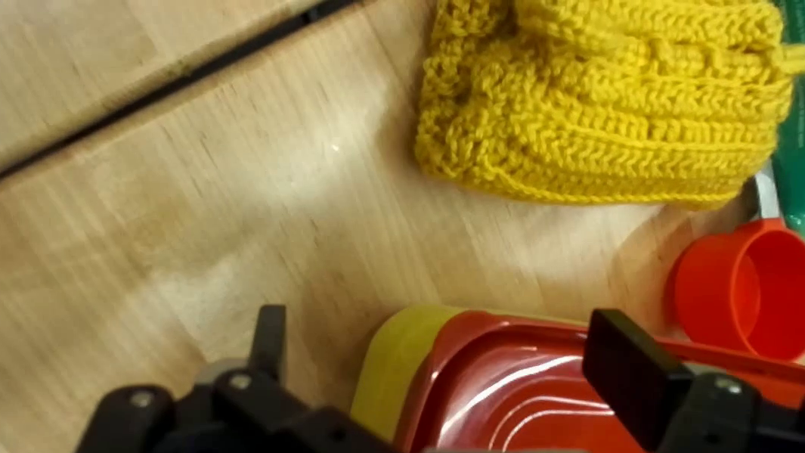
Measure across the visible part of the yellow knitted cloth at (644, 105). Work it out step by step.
Physical size ≈ 16.4 cm
Edge pixels: (417, 105), (791, 105)
Apparent size = 791 - 417 = 374 px
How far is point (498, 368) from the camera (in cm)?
18.0
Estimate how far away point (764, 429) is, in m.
0.108
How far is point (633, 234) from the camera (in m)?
0.303
